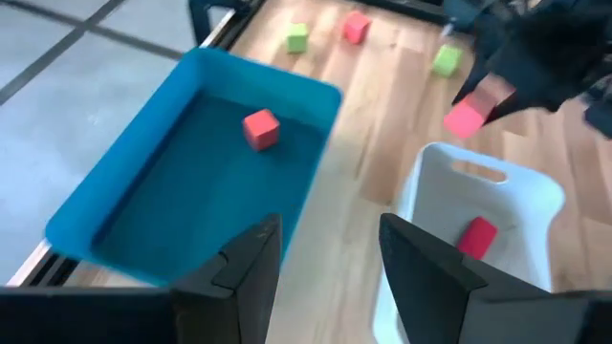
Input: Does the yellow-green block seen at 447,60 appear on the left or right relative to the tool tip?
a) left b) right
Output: b
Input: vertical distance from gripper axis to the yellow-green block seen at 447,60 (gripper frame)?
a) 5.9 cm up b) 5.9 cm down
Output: a
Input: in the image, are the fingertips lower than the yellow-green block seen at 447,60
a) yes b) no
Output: a
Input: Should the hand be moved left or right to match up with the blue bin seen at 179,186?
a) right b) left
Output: b
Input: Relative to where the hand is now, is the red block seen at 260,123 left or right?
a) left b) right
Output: a
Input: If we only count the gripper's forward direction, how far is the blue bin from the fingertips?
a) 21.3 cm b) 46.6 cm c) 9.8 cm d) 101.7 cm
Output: a
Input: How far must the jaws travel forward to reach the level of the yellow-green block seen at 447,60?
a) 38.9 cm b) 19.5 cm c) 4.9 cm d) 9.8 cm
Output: a
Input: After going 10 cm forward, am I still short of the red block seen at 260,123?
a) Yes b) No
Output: a
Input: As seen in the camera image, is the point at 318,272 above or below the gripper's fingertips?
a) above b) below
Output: b
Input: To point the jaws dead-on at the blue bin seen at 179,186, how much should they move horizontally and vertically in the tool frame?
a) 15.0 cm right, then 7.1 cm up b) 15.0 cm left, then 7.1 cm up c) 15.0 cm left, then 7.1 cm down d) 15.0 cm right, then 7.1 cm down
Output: c
